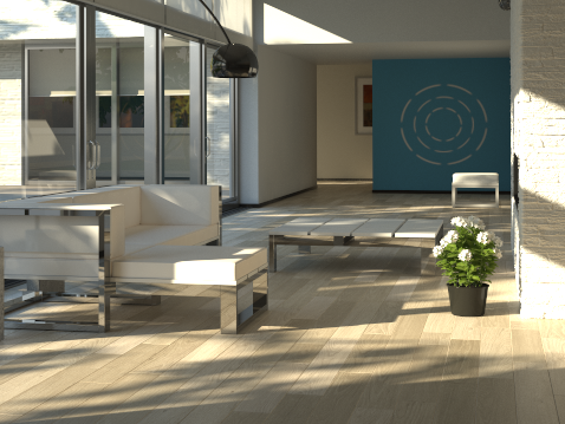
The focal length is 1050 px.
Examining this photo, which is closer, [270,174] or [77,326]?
[77,326]

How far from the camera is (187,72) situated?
11529 millimetres

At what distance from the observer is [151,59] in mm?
10048

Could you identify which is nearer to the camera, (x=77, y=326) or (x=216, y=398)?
(x=216, y=398)

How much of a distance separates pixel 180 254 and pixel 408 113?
38.2 ft

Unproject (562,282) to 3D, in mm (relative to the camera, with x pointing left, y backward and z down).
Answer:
(-1554, -5895, 390)

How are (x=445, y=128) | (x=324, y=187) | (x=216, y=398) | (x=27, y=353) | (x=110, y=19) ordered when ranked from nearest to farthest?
(x=216, y=398)
(x=27, y=353)
(x=110, y=19)
(x=445, y=128)
(x=324, y=187)

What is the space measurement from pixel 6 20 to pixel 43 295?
1.92 meters

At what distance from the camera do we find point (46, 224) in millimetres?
5660

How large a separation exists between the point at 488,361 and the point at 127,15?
559 cm

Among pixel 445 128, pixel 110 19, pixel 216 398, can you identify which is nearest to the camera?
pixel 216 398

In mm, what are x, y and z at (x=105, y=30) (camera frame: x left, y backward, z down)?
(1508, -8833, -1550)

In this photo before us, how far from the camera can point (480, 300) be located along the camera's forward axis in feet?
19.7

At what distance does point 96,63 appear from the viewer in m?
8.64

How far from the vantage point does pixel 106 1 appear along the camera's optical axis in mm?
8654

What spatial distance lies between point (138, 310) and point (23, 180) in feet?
5.55

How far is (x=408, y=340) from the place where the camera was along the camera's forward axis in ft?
17.5

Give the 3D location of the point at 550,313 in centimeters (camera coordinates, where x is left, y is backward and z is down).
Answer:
(-149, -592, 56)

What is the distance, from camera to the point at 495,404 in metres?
4.13

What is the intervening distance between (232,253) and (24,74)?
7.92 ft

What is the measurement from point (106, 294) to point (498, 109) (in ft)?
40.0

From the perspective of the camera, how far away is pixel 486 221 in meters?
12.0

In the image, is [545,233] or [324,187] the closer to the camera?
[545,233]
